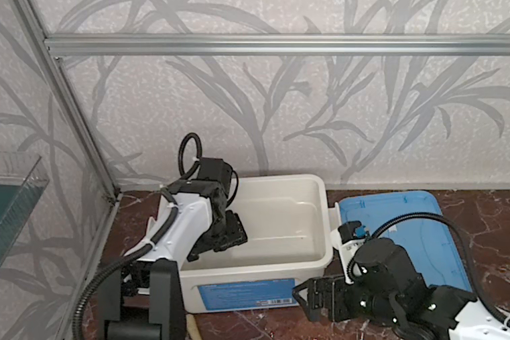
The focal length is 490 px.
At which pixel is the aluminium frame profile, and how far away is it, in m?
(55, 47), 0.955 m
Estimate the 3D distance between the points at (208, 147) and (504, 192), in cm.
73.8
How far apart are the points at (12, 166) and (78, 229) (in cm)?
26.8
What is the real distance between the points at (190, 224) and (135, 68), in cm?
50.3
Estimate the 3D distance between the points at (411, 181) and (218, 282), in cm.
59.7
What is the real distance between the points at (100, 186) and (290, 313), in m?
0.603
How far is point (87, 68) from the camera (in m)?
1.017
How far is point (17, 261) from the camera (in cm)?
92.2
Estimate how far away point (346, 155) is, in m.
1.215
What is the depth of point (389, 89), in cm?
107.5
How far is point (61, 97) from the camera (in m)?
1.029
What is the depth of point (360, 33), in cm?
97.8
